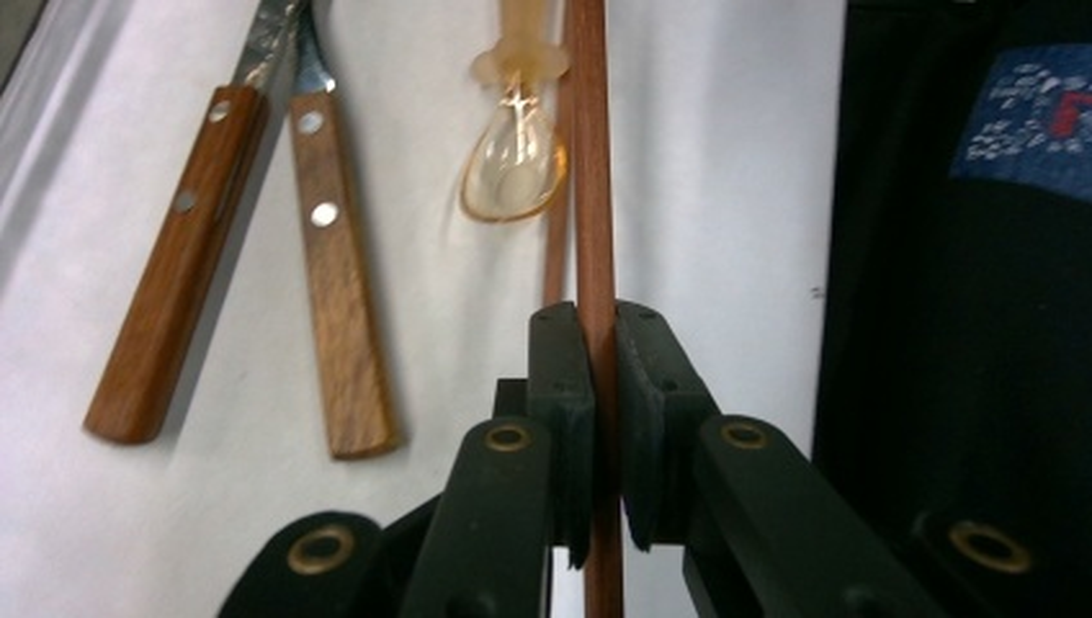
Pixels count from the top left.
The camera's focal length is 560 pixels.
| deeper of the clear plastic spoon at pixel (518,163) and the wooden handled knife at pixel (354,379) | The clear plastic spoon |
